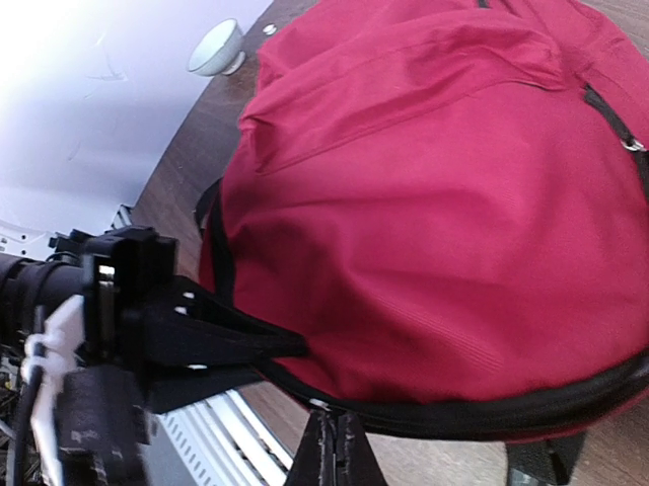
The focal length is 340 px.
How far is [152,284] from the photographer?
15.0 centimetres

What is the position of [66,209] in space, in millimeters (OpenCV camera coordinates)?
(-506, -61, 526)

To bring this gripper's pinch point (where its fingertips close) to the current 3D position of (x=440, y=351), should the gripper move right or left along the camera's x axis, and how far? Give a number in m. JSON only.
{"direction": "right", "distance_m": 0.045}

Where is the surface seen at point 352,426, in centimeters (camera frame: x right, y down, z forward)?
(0.6, 4.7, 7.9)

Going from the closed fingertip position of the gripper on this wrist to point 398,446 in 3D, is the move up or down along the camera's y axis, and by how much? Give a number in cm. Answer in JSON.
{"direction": "down", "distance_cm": 9.1}

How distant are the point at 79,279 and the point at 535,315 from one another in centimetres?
20.8

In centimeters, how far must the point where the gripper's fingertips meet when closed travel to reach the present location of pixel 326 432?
1.6

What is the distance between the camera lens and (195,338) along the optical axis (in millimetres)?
130

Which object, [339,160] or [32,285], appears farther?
[339,160]

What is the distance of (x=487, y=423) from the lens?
10.7cm

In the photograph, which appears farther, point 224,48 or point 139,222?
point 139,222

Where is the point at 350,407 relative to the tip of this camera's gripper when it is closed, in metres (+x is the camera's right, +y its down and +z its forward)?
(0.006, 0.009, 0.029)

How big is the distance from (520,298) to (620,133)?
0.412 ft

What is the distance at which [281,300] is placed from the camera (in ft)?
0.642

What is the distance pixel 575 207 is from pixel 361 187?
118mm

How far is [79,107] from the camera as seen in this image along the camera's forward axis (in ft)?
1.520

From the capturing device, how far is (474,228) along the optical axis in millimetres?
158

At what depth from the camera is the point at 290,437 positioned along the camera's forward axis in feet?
0.846

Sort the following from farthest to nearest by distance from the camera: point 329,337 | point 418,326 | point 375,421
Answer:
point 329,337 > point 418,326 > point 375,421

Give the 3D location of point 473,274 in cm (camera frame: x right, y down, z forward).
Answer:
(6.8, 1.6, 15.2)

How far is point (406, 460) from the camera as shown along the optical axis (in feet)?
0.669

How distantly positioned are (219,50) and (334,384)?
493 mm

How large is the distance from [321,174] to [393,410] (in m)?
0.143

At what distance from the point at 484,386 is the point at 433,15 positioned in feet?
0.671

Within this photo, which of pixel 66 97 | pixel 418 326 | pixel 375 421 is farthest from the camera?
pixel 66 97

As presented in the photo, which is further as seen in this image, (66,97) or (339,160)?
(66,97)

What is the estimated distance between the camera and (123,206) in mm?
595
